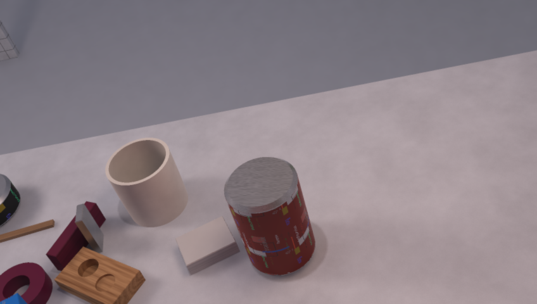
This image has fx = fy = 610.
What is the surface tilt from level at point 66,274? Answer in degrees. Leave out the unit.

0

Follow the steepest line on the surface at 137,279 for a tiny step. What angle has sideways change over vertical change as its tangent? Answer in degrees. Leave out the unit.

1

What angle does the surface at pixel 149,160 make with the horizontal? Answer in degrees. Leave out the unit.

89

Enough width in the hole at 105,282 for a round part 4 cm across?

no

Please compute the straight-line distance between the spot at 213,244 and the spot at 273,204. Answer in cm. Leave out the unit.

13

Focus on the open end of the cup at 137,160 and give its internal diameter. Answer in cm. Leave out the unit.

7

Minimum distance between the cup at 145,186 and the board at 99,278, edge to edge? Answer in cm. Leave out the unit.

6

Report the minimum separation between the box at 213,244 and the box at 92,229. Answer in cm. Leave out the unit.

10

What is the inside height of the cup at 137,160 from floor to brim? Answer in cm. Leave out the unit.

7

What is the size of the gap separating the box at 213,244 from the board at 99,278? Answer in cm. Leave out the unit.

5

